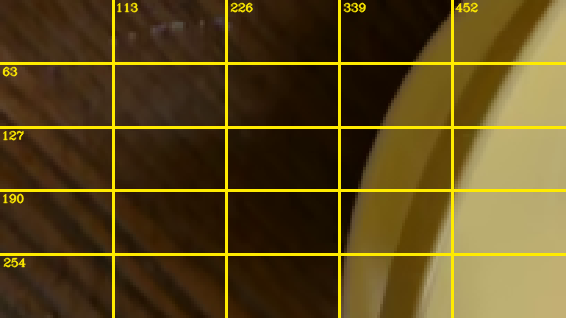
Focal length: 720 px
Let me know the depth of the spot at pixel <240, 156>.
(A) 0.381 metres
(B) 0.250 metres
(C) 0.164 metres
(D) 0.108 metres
C
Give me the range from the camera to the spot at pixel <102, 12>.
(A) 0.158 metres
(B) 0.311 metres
A
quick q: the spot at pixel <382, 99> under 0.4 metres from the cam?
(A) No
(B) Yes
B
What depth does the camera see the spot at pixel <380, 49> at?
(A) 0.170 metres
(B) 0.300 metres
A
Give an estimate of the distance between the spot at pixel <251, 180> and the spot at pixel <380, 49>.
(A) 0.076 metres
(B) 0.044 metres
B
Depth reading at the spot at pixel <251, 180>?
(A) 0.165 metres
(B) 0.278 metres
A
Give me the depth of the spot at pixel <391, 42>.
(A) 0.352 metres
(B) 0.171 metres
B
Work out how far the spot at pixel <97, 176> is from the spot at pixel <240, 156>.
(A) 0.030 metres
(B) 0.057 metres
A
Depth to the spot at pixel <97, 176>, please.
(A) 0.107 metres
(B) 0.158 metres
B
